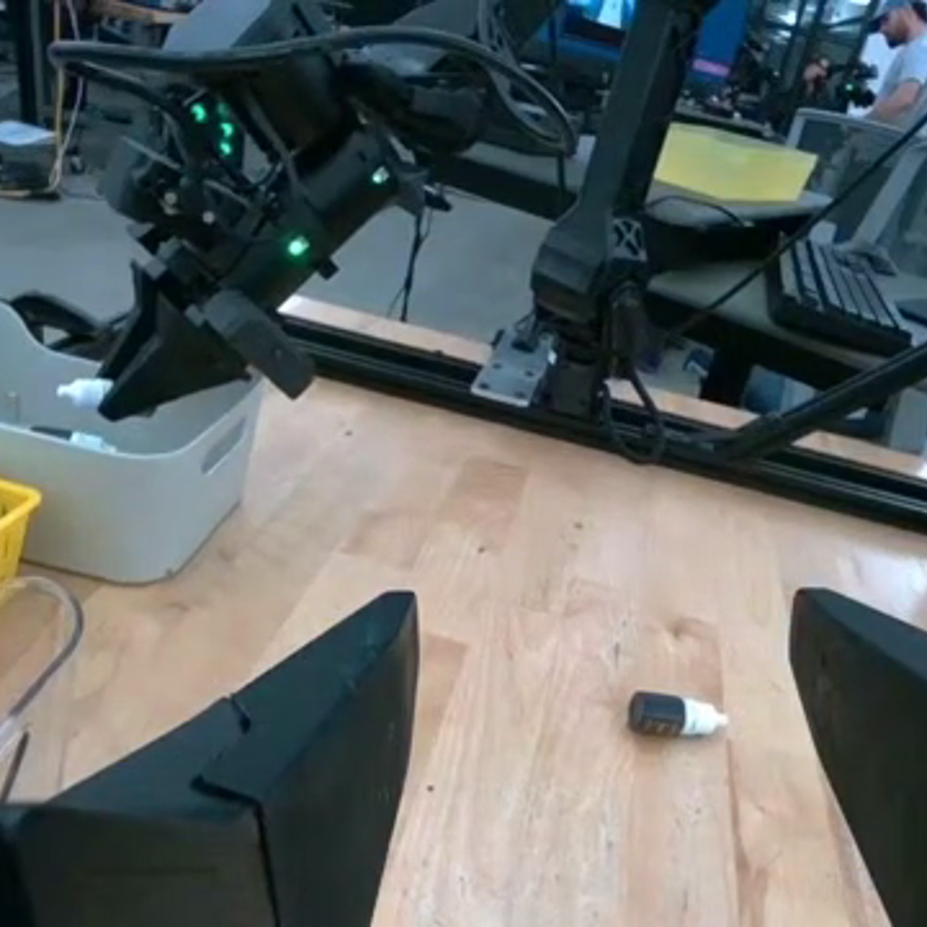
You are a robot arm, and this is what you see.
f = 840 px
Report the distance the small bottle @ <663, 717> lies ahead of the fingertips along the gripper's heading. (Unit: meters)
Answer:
about 0.249 m
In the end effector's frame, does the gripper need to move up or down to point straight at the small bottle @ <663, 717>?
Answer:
down
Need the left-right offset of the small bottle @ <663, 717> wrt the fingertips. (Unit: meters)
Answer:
right: 0.057 m
